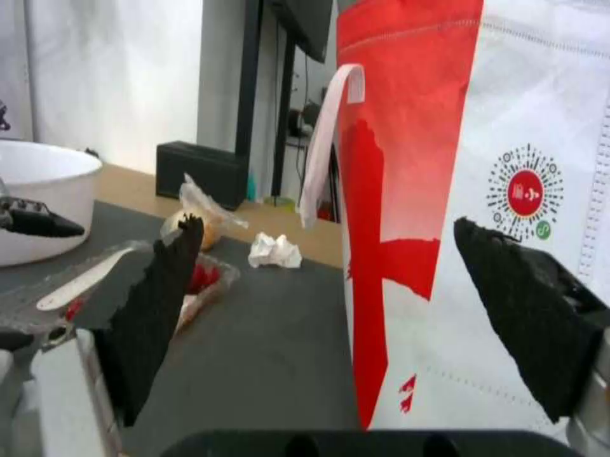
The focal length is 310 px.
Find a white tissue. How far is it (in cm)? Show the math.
Pixel: (267, 251)
Endpoints: (251, 249), (299, 250)
Span in pixels = √((299 − 251)² + (250 − 249)²) = 48 px
Physical span ≈ 8.9 cm
Depth = focal length × physical span / span in pixels = 310 × 8.9 / 48 = 57.5 cm
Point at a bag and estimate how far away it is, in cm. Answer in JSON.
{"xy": [480, 122], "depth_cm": 19.6}
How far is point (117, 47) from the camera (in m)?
0.884
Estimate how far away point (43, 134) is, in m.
0.984
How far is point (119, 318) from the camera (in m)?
0.074
